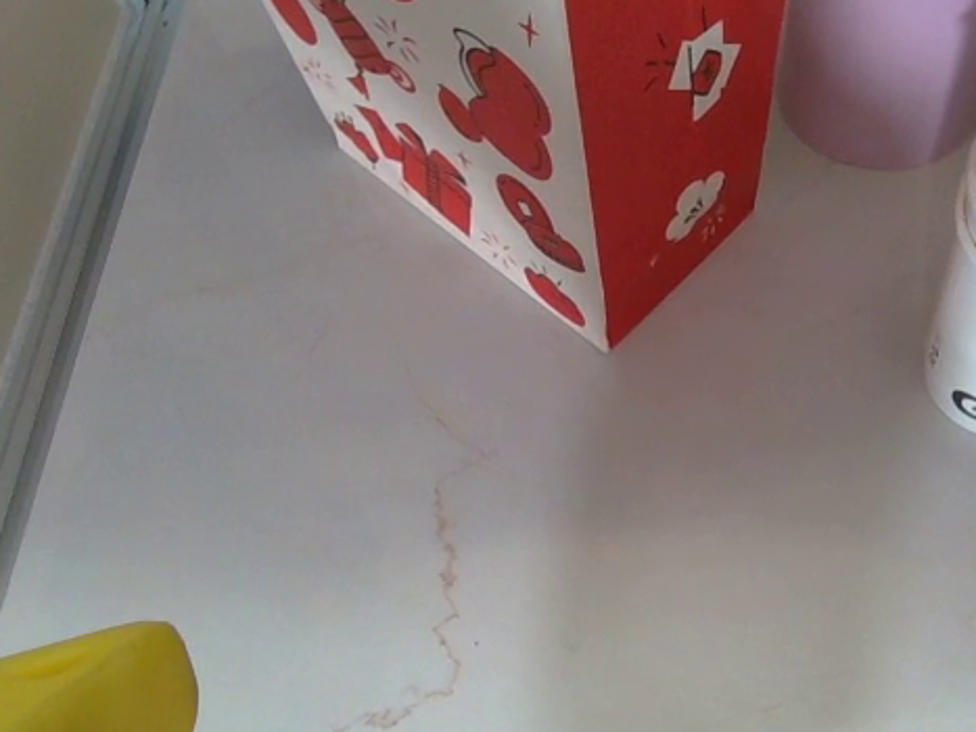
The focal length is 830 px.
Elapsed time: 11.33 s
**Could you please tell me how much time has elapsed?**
The elapsed time is 11.33 s.

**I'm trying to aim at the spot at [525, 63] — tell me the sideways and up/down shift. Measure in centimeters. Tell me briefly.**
2.2cm to the left and 4.4cm up.

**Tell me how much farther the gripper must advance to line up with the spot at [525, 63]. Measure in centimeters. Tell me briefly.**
Approximately 19.5cm.

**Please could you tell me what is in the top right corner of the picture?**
A smooth, rounded light purple object

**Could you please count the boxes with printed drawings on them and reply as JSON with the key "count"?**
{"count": 1}

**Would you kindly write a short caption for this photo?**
Festive box on a marbled surface

